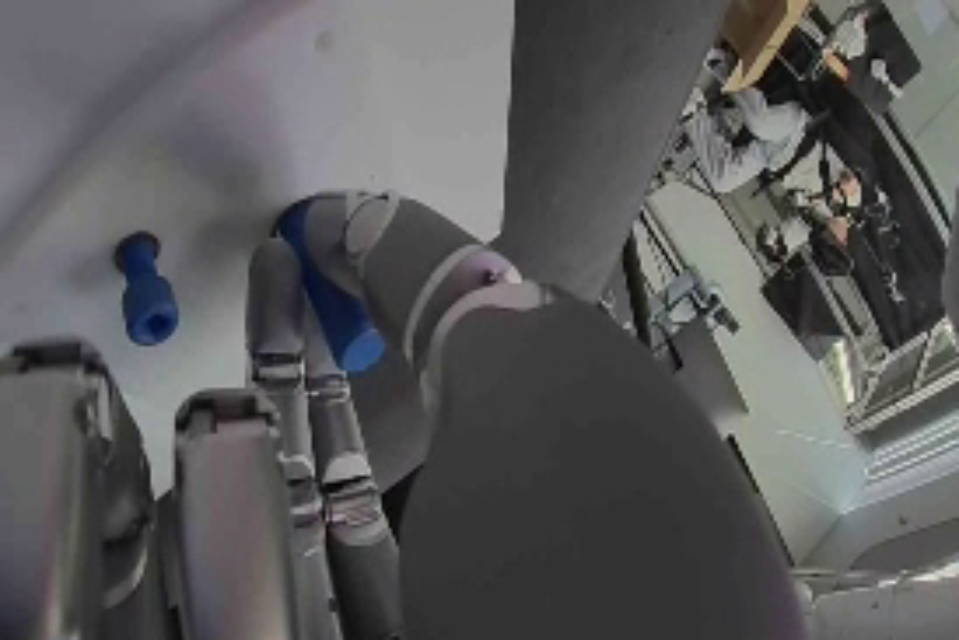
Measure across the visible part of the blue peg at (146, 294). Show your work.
Actual size ≈ 2.4 cm
Edges: (136, 232), (155, 346)
Size in the image = √((155 − 136)² + (346 − 232)²) = 116 px
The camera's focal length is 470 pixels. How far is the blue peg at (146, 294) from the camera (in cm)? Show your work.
Depth = focal length × actual size / size in the image = 470 × 2.4 / 116 = 9.7 cm
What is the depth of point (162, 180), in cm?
9.5
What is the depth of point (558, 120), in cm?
20.2
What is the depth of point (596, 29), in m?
0.163
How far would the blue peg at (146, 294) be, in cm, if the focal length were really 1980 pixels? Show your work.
Depth = focal length × actual size / size in the image = 1980 × 2.4 / 116 = 41.0 cm
